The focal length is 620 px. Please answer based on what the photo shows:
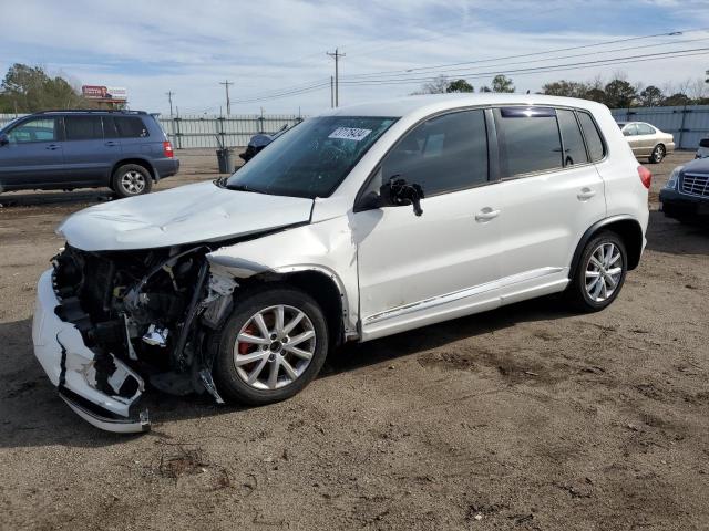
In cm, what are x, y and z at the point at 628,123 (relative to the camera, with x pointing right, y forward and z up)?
(924, 2078, 480)

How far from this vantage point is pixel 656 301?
5902 mm

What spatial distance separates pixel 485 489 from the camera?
2.95 m

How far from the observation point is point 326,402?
386 centimetres

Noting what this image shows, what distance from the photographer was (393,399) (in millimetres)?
3881

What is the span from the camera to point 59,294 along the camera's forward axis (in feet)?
13.1

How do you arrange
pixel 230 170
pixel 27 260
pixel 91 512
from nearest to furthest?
1. pixel 91 512
2. pixel 27 260
3. pixel 230 170

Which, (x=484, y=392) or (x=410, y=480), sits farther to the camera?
(x=484, y=392)

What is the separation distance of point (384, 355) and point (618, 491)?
6.56 feet

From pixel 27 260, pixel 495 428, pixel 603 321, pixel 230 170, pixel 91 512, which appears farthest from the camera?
pixel 230 170

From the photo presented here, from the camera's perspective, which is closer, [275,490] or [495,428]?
[275,490]

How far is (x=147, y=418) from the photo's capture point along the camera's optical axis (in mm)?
3375

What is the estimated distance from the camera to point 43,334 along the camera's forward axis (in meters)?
3.61

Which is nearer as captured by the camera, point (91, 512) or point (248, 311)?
point (91, 512)

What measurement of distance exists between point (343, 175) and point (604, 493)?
234 cm

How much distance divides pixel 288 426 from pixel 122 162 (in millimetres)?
11341

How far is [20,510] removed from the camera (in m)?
2.80

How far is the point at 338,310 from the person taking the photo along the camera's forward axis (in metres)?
3.93

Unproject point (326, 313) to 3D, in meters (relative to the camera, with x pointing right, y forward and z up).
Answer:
(-0.18, 4.00, -0.31)

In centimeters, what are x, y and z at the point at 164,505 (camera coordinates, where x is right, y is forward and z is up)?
(-88, 284, -111)

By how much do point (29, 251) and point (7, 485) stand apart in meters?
5.94

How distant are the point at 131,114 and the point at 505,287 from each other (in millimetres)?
11233

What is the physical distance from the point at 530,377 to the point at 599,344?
0.94 metres
